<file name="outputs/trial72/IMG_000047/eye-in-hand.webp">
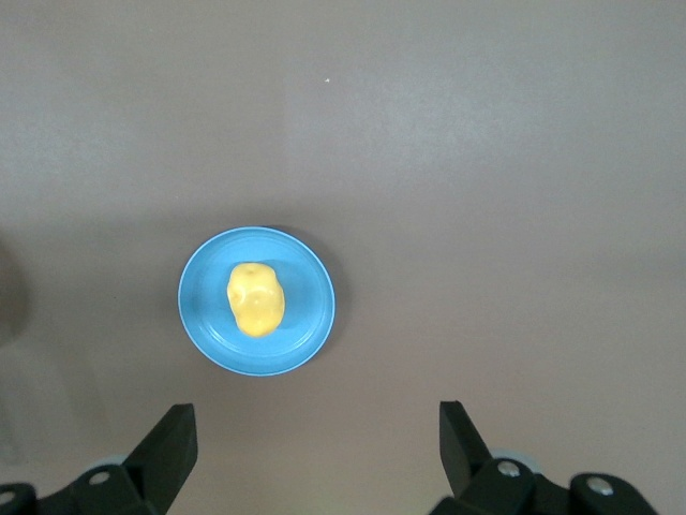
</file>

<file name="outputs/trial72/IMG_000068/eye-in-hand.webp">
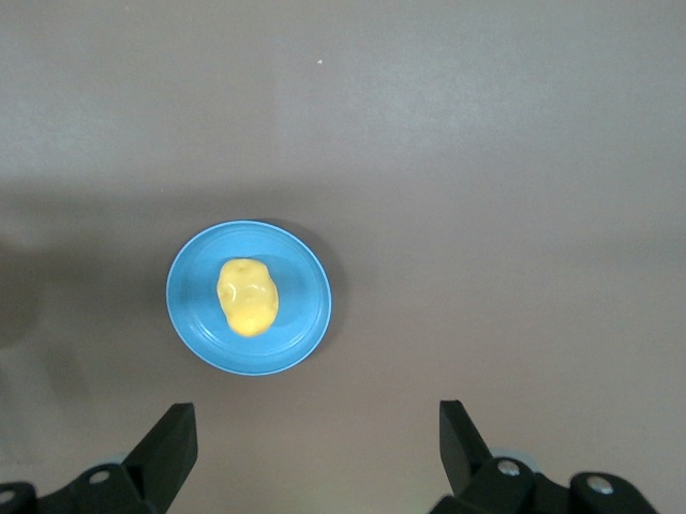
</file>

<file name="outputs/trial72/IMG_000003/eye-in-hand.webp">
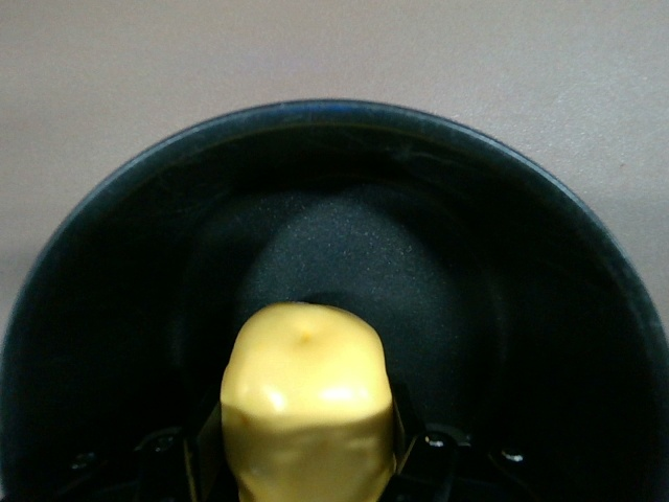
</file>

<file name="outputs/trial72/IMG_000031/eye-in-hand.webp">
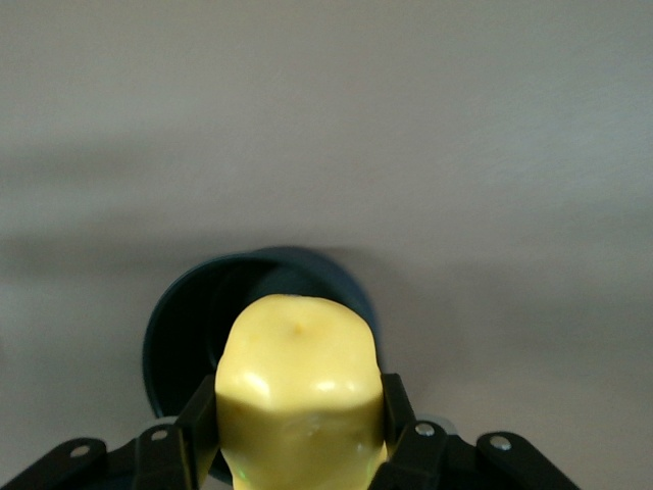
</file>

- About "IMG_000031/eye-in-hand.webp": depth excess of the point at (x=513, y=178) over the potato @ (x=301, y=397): 17 cm
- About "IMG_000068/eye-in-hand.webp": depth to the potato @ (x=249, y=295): 46 cm
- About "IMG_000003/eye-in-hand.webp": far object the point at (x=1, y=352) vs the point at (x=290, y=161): The point at (x=290, y=161)
